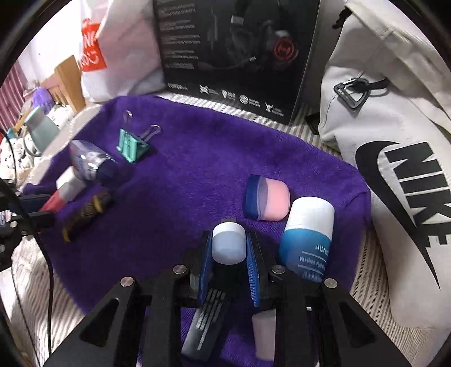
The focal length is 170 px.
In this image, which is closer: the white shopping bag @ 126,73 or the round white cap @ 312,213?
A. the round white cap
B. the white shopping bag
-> A
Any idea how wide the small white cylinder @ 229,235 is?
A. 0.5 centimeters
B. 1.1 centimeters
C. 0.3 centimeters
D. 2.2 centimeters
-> D
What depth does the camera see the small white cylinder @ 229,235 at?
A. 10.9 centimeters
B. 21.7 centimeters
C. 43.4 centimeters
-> A
